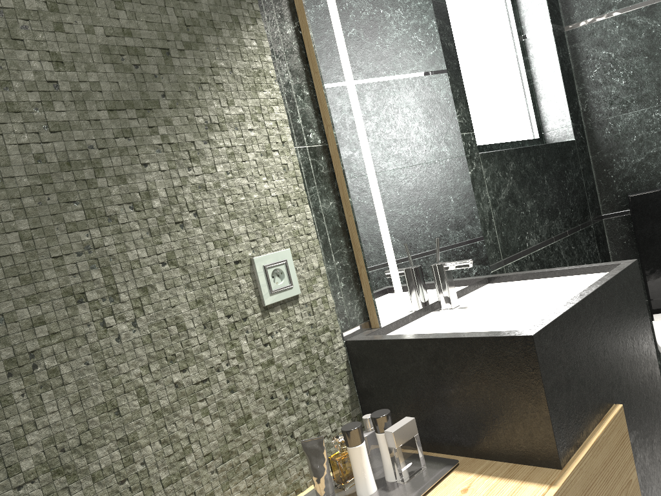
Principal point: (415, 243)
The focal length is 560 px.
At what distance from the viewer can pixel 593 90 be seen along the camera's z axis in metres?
3.29

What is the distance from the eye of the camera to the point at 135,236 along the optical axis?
1231 millimetres

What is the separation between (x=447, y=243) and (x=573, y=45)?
6.16 feet

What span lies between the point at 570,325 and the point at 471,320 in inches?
19.7

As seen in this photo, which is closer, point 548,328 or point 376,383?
point 548,328

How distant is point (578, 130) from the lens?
3.26m

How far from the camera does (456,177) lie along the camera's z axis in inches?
84.5

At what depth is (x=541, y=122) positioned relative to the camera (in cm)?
331

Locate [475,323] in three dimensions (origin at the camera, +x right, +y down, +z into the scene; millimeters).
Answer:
(203, 267, 1899)

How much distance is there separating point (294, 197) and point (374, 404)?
639 millimetres

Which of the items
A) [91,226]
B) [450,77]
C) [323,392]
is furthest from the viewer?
[450,77]

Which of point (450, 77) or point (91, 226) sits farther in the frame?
point (450, 77)

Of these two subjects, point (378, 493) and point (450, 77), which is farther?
point (450, 77)

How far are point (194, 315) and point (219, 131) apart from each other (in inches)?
18.4

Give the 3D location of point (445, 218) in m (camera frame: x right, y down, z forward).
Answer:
(0.11, -0.09, 2.06)

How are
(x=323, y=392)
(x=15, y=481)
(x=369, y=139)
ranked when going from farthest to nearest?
(x=369, y=139)
(x=323, y=392)
(x=15, y=481)

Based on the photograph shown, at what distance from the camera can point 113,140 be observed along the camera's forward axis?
1221 mm

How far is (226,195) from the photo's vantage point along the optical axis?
55.8 inches

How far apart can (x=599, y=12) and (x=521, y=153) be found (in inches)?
46.3

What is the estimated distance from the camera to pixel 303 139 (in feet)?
5.38

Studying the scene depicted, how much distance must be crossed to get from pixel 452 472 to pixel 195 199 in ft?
3.00

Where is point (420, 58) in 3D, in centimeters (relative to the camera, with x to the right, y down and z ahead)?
(2, -68, 206)

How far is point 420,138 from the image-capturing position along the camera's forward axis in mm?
2000
